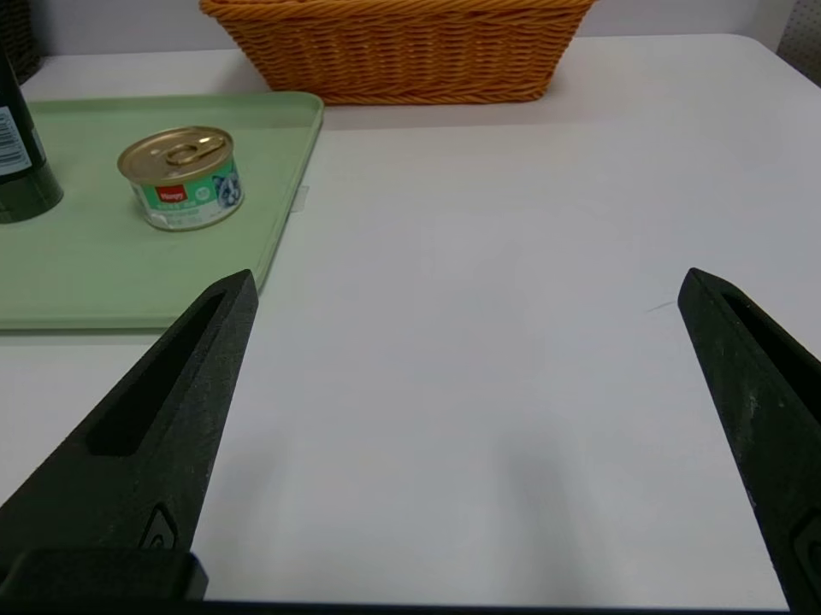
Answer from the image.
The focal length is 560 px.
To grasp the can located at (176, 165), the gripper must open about 0.056 m.
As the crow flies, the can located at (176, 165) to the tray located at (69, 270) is 0.081 m.
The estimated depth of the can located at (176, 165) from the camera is 0.313 m.
